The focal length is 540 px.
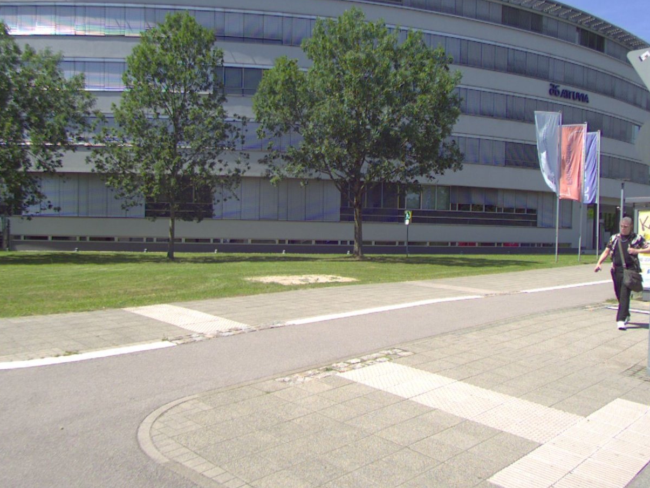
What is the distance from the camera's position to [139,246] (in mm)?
32852

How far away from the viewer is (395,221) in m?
36.8

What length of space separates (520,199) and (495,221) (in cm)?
275

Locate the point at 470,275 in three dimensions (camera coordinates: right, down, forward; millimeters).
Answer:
(4601, 975, 17408)

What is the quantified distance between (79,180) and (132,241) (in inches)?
195

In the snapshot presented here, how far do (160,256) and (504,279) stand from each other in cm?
1737

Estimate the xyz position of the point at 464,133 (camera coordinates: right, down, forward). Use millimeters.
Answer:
(9624, -7343, 37804)

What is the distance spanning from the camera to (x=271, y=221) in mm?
34258

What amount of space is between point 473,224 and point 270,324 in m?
33.5

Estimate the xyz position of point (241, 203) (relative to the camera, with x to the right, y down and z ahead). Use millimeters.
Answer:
(-5306, -2481, 33875)

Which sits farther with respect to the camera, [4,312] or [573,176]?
[573,176]

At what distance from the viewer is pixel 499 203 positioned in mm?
40324

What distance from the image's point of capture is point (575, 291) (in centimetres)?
1410

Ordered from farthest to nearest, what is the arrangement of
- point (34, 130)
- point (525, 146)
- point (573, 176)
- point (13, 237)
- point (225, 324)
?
1. point (525, 146)
2. point (13, 237)
3. point (573, 176)
4. point (34, 130)
5. point (225, 324)

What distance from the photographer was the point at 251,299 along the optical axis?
33.6 feet

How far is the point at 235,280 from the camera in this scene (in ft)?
43.1

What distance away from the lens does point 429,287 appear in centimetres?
1327

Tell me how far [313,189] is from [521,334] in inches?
1089

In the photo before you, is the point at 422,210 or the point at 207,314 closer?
the point at 207,314

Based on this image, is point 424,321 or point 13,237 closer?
point 424,321

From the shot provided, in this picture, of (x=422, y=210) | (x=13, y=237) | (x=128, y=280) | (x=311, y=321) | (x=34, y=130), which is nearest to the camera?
(x=311, y=321)

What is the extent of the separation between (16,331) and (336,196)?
29227mm

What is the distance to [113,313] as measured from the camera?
8.34 m
